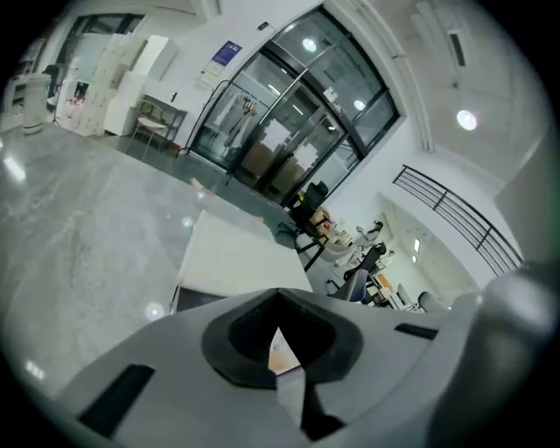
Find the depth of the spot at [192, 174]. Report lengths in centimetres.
179 cm
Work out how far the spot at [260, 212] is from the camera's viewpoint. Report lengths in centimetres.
243 cm
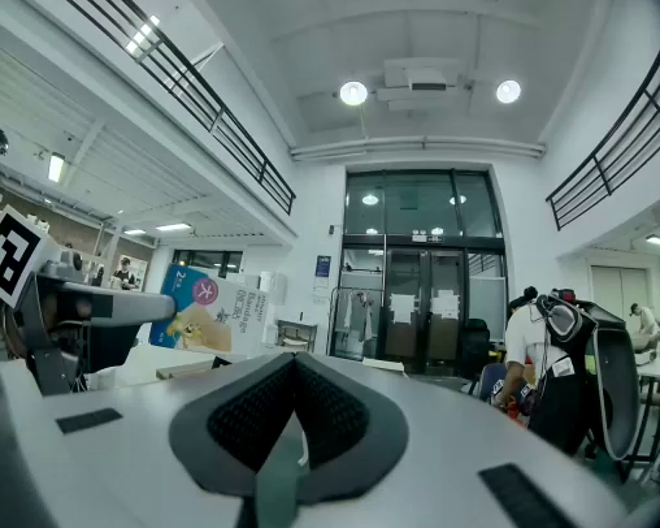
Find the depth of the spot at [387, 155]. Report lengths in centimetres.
422 cm
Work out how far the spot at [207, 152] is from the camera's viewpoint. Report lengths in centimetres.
189 cm
